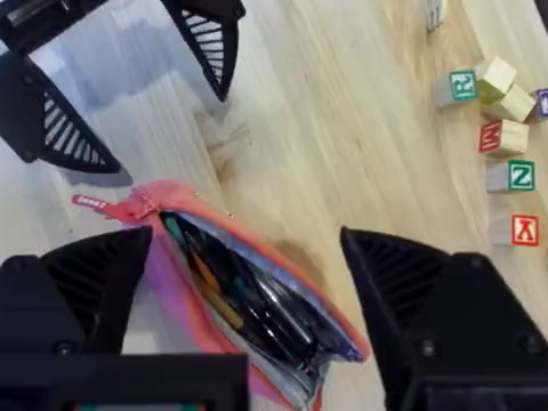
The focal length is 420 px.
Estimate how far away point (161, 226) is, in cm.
29.1
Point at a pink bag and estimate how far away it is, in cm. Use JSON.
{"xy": [160, 198], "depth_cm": 29.6}
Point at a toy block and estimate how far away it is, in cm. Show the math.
Location: (509, 175)
Edge pixels: (510, 160), (510, 191)
Apparent span = 191 - 160 = 31 px
Real span: about 3.1 cm
Distance from the camera = focal length * real span / apparent span = 420 * 3.1 / 31 = 42.0 cm
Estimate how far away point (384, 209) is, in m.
0.42
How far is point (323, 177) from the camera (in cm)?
41.0
